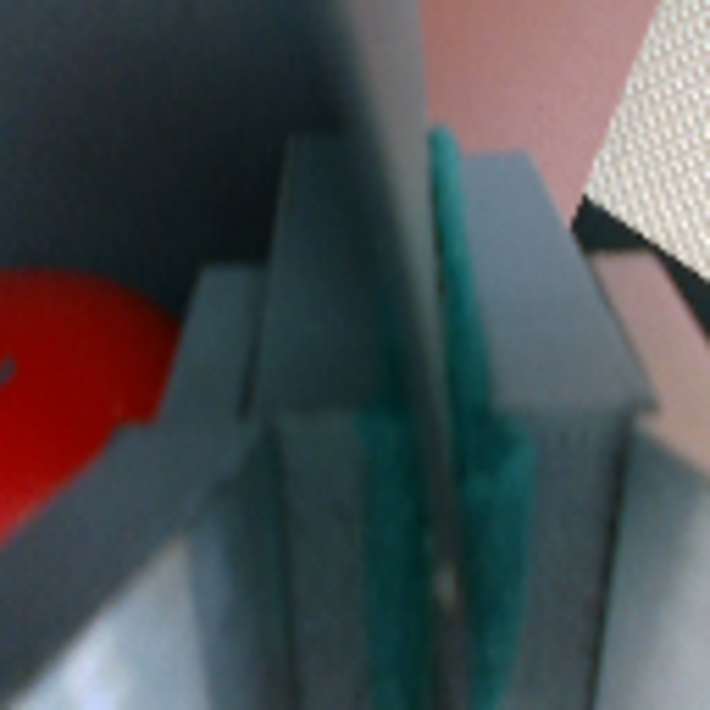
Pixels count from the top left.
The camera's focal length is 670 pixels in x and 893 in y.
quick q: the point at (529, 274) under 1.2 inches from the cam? no
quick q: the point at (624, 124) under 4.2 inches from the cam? no
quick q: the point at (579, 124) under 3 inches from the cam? no
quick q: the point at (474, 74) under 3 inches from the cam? no
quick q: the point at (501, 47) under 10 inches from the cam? yes
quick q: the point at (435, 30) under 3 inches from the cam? no
